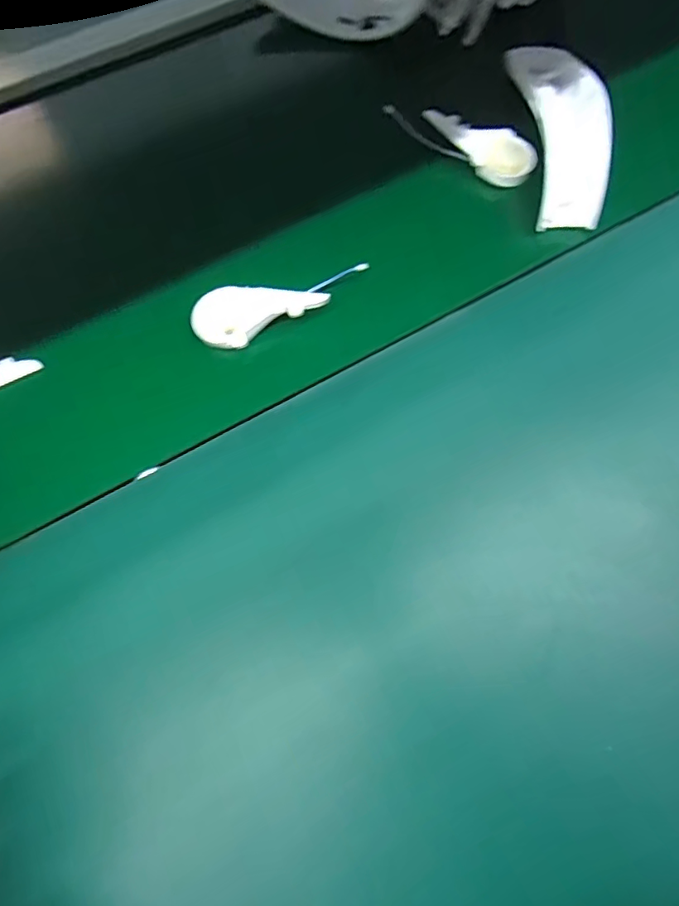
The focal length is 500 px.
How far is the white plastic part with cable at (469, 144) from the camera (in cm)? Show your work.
Opposite edges: (386, 105), (519, 185)
Physical size ≈ 13.0 cm
Size in pixels = √((519 - 386)² + (185 - 105)²) = 155 px
Distance from the camera = focal length × physical size / size in pixels = 500 × 13.0 / 155 = 41.9 cm
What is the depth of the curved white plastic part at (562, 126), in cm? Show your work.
Opposite edges: (550, 46), (586, 229)
Physical size ≈ 15.1 cm
Size in pixels = √((586 - 550)² + (229 - 46)²) = 187 px
Distance from the camera = focal length × physical size / size in pixels = 500 × 15.1 / 187 = 40.4 cm
